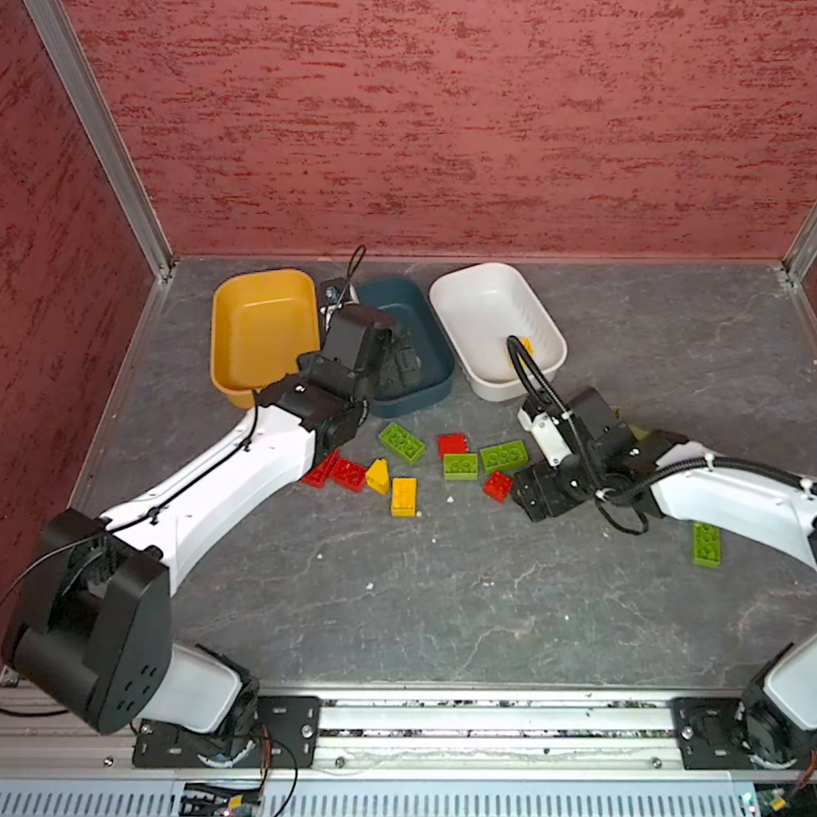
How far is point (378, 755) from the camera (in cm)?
74.0
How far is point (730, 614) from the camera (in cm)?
84.3
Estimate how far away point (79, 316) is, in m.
1.013
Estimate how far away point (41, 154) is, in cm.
91.0
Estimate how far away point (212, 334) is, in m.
1.044
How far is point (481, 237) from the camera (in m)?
1.237
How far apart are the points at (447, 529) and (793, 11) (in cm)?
85.7
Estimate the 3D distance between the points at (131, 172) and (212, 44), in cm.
29.8
